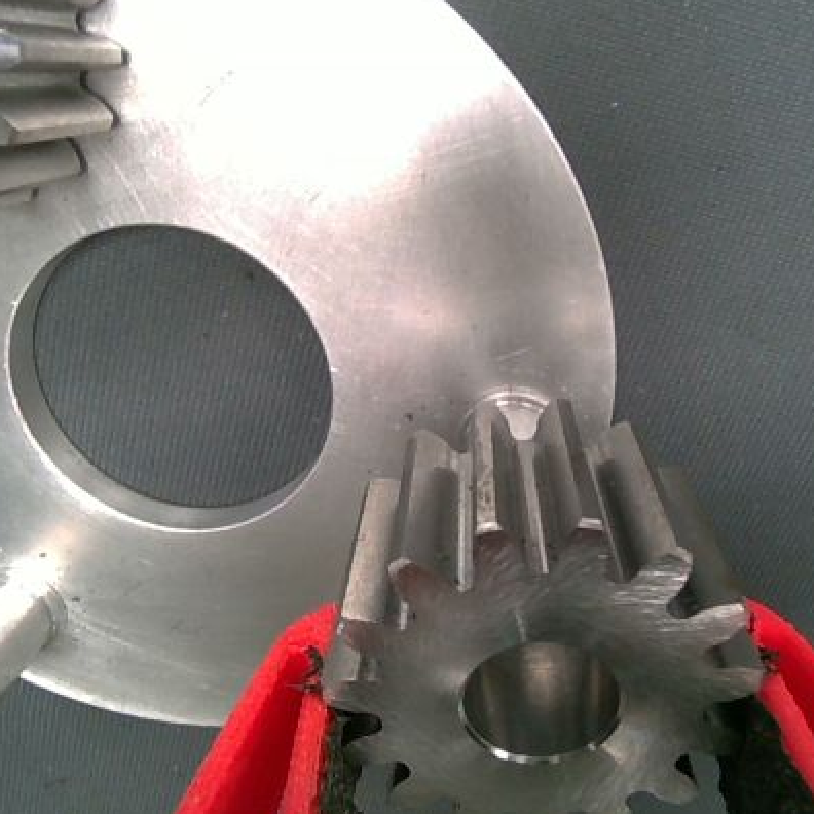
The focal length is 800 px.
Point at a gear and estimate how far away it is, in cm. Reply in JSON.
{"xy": [529, 642], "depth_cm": 7.3}
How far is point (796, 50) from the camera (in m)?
0.107
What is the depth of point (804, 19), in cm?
10.6
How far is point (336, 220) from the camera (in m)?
0.110
